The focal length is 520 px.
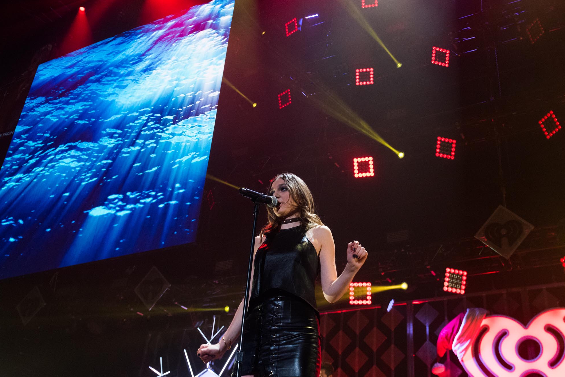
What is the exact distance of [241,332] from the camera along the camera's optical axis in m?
1.90

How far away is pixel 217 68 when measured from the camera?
494 centimetres

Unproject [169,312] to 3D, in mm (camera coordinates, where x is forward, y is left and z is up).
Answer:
(8514, 1774, -1971)

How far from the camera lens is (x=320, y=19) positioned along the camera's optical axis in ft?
21.1

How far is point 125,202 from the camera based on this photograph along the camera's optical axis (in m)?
4.75

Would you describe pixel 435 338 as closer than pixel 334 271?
No

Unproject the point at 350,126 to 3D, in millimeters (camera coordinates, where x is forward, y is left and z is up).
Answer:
(7021, -930, 838)

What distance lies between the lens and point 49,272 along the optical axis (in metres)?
8.35

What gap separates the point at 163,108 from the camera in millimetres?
5012

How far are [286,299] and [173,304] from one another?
6668 mm

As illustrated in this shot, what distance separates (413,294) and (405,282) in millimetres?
434

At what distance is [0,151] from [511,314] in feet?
25.4

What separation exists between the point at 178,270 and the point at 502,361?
4.87 meters

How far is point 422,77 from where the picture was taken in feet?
22.9

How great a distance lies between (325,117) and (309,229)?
16.5 ft

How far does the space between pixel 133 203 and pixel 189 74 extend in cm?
134

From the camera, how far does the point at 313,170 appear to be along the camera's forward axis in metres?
7.58

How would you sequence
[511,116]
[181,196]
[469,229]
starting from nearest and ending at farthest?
[181,196], [511,116], [469,229]

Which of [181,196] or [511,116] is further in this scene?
[511,116]

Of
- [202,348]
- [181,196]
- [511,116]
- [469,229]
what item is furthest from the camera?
[469,229]

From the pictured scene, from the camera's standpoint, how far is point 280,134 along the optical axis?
8051 millimetres

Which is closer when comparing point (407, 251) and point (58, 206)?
point (58, 206)

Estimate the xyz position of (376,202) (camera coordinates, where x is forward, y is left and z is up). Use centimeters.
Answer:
(751, -138, -20)
